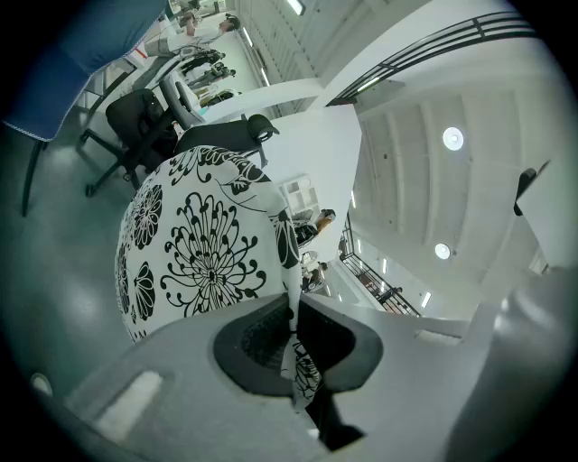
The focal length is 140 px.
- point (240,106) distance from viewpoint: 1.39 m
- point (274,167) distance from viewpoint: 2.59 m
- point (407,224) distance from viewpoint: 4.57 m
